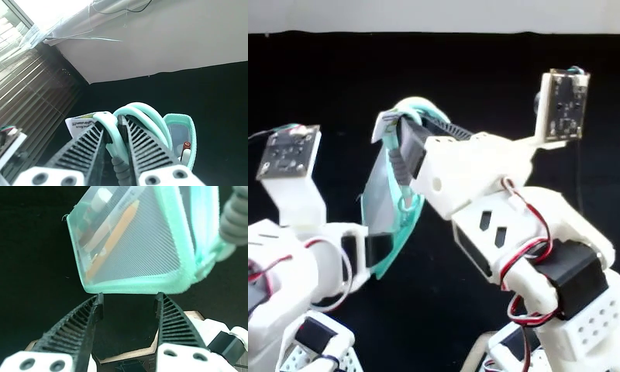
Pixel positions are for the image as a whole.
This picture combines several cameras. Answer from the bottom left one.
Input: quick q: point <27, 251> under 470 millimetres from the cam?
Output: Yes.
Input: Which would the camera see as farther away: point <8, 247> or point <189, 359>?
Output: I'd go with point <8, 247>.
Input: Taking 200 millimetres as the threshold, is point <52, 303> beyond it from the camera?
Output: Yes.
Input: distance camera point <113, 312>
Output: The depth is 309 millimetres.
